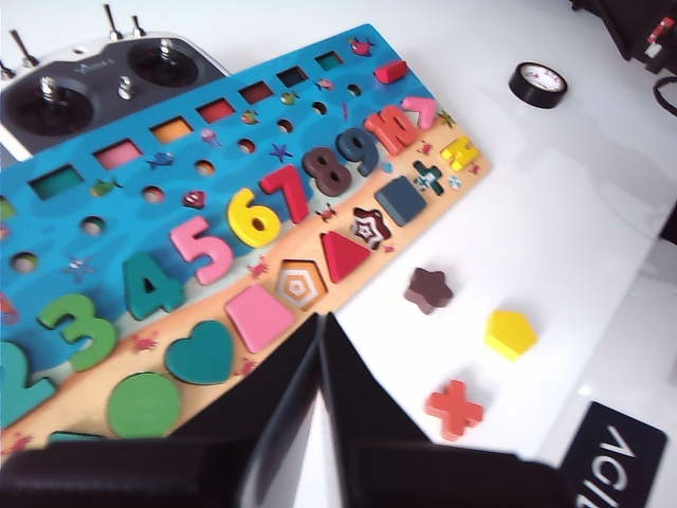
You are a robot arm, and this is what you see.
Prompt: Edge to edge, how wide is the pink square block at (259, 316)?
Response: Looks like 3.2 cm.

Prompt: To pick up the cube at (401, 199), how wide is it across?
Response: About 3.6 cm, judging by the image.

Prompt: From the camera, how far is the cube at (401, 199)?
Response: 40.5 cm from the camera.

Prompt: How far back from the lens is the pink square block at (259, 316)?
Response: Approximately 30.8 cm.

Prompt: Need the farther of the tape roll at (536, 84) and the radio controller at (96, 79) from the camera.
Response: The more distant is the tape roll.

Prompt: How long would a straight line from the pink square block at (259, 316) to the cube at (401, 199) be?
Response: Just about 16.5 cm.

